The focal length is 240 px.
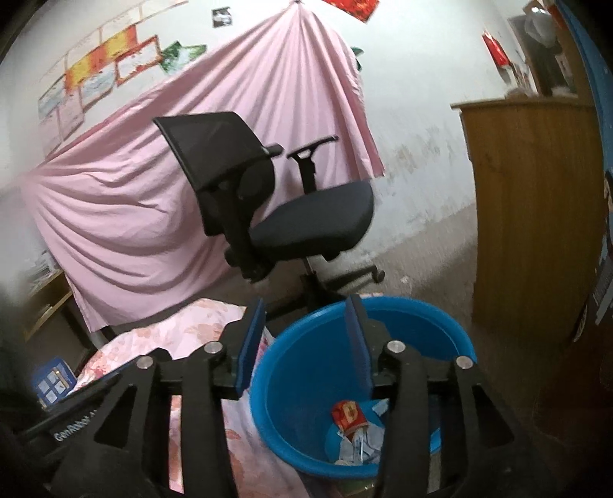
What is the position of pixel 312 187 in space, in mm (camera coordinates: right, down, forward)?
(42, -241, 972)

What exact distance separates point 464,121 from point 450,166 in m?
1.08

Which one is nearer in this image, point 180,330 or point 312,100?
point 180,330

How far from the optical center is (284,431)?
0.667 feet

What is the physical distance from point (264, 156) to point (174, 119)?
0.47 metres

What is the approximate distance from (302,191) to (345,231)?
613 mm

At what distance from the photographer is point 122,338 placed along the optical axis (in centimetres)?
32.8

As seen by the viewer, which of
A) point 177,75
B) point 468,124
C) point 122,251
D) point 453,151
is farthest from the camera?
point 453,151

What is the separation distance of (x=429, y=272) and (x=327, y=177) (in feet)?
2.22

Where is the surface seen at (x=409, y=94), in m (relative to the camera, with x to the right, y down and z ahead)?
(0.636, -0.892, 1.082)

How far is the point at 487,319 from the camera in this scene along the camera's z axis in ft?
1.88

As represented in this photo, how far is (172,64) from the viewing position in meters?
0.76

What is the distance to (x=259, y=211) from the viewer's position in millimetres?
1022

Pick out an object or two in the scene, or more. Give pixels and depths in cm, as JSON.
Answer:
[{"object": "red carton", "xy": [348, 416], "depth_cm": 35.6}]

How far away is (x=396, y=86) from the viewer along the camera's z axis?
3.454ft

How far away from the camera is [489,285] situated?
0.53m

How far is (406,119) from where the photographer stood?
112.7cm

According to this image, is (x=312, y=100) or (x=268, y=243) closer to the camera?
(x=268, y=243)
